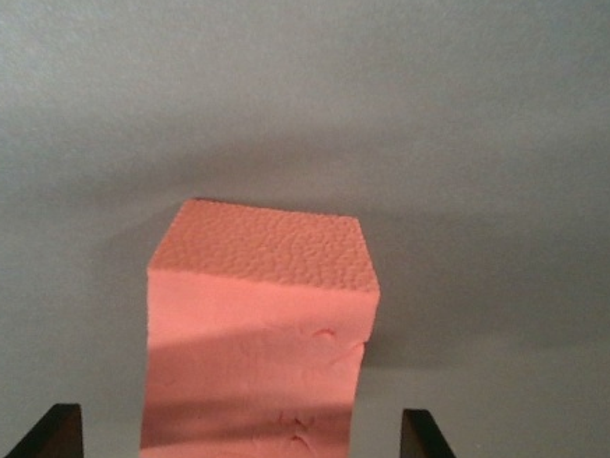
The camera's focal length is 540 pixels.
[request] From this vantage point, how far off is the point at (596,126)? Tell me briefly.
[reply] From where the picture was taken, the point at (596,126) is about 0.174 m away.
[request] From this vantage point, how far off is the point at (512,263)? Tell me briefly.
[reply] From where the picture was taken, the point at (512,263) is about 0.190 m away.
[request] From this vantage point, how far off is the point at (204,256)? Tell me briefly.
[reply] From where the picture was taken, the point at (204,256) is about 0.138 m away.
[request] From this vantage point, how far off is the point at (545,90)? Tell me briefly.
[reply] From where the picture was taken, the point at (545,90) is about 0.170 m away.
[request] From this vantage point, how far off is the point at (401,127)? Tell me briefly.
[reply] From where the picture was taken, the point at (401,127) is about 0.173 m away.
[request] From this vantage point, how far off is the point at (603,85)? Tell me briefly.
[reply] From where the picture was taken, the point at (603,85) is about 0.170 m away.
